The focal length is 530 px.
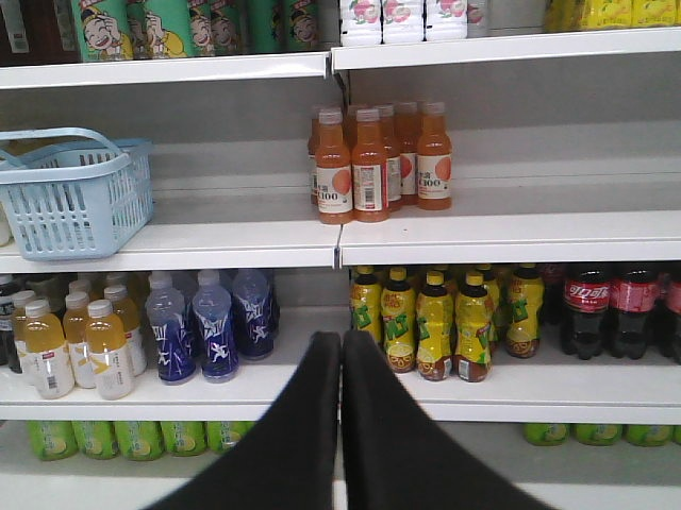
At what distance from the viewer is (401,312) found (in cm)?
96.7

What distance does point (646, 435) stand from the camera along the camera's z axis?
3.689 ft

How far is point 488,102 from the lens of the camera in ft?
3.564

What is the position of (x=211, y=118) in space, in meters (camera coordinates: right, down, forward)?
(-0.276, -0.262, 1.143)

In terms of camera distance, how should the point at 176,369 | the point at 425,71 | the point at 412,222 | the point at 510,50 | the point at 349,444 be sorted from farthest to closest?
the point at 425,71, the point at 176,369, the point at 412,222, the point at 510,50, the point at 349,444

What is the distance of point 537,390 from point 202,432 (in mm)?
720

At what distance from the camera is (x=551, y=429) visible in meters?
1.144

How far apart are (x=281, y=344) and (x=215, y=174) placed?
1.325 ft

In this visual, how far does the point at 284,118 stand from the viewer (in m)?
1.131

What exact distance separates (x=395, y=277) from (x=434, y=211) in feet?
0.474

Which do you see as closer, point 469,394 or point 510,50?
point 510,50

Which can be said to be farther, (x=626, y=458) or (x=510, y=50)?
(x=626, y=458)

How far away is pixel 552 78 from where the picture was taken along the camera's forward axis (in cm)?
105.8

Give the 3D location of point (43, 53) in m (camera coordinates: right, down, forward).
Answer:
(-0.577, -0.364, 1.035)

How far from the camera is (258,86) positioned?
1.107 meters

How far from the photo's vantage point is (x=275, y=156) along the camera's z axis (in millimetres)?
1156

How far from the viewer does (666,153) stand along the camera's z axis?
107.2 cm

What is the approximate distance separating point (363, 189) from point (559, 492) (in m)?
0.713

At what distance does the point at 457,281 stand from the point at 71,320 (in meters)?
0.711

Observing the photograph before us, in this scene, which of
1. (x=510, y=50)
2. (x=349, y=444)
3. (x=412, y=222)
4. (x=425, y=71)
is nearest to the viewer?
(x=349, y=444)

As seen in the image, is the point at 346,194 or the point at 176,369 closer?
the point at 346,194

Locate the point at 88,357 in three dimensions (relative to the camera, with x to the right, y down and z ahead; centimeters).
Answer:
(-46.8, 22.2, 99.4)

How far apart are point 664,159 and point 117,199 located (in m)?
1.046
